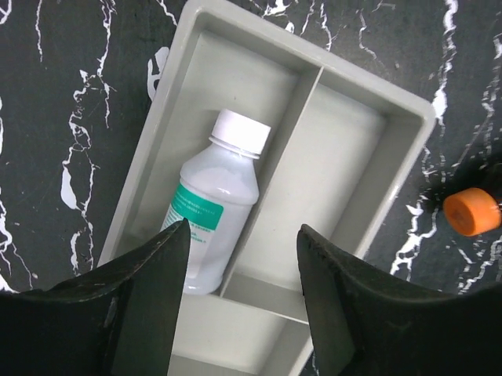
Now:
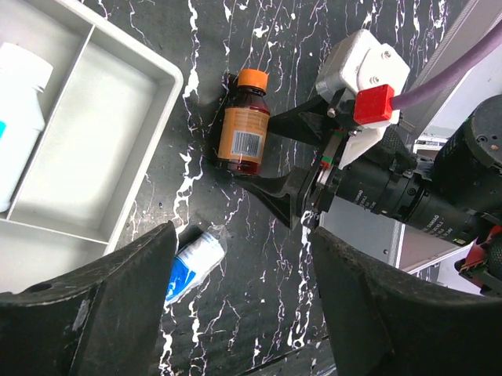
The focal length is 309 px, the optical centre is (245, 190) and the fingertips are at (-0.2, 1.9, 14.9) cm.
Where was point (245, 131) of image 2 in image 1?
out of view
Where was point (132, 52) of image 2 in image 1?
[363, 90]
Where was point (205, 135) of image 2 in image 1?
[447, 178]
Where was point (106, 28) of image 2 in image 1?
[335, 68]
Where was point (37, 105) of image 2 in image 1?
[252, 175]
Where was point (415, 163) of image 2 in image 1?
out of view
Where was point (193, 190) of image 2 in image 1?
[419, 251]
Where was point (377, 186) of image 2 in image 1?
out of view
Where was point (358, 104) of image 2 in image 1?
out of view
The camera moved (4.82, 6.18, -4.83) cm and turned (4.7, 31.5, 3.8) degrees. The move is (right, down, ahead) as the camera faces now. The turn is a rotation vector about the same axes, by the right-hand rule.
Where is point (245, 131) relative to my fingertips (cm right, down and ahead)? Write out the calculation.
Match in image 1: out of view, so can't triangulate
Depth: about 28.7 cm
Right of the camera = (x - centre x) * depth / focal length = (245 - 245) * 28.7 / 309 = 0.0 cm
Down from the camera = (y - centre y) * depth / focal length = (131 - 190) * 28.7 / 309 = -5.5 cm
Offset = (right, down, depth) - fingertips = (0.0, -5.5, 28.7) - (-0.2, 1.9, 14.9) = (0.2, -7.4, 13.8) cm
Between the fingers? no
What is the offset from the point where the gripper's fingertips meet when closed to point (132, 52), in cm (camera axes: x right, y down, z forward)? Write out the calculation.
Match in image 1: (363, 90)
Lens distortion: small
Without the rotation = (363, 90) rotated by (-4.7, -31.5, -3.8) degrees = (181, 120)
Disparity in y = 120 - 52 = 68 px
Pixels from centre = 120 - 190 = -70 px
Depth = (focal length * move down - pixels from centre * move ahead) / disparity = (309 * 6.18 - (-70) * (-4.83)) / 68 = (1909.62 - 338.1) / 68 = 1571.52 / 68 = 23.1 cm
Right of the camera: about -8.6 cm
Down from the camera: about -10.4 cm
Offset = (right, down, depth) - fingertips = (-8.6, -10.4, 23.1) - (-0.2, 1.9, 14.9) = (-8.4, -12.3, 8.2) cm
Between the fingers? no
